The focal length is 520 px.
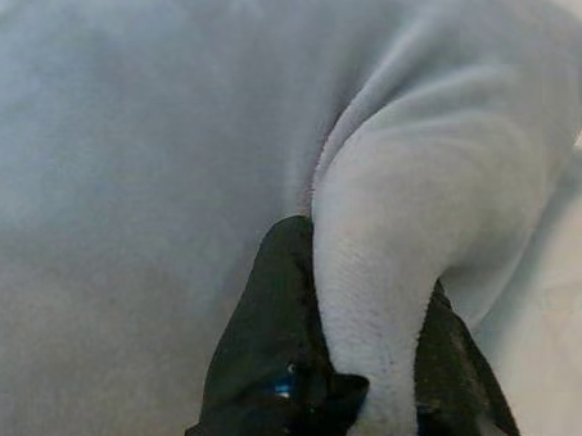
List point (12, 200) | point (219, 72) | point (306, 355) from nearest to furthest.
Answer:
point (306, 355)
point (12, 200)
point (219, 72)

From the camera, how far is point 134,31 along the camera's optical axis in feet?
0.358

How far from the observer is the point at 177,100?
0.105 metres

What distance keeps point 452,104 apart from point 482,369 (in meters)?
0.057

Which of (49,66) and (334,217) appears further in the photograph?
(49,66)

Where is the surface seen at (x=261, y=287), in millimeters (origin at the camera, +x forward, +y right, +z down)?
(69, -4, 9)

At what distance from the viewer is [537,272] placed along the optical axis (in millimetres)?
275

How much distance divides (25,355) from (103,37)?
65 mm

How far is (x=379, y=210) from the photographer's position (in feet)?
0.234

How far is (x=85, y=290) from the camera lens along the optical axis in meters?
0.084

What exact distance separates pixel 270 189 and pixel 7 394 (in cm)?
5.5

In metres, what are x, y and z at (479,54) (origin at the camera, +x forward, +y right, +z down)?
(0.116, 0.042, -0.036)

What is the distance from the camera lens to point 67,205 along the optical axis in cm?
8.9

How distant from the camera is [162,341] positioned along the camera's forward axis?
8.4cm

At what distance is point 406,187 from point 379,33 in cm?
5.2

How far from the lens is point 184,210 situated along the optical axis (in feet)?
0.314

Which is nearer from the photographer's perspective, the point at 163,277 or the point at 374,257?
the point at 374,257
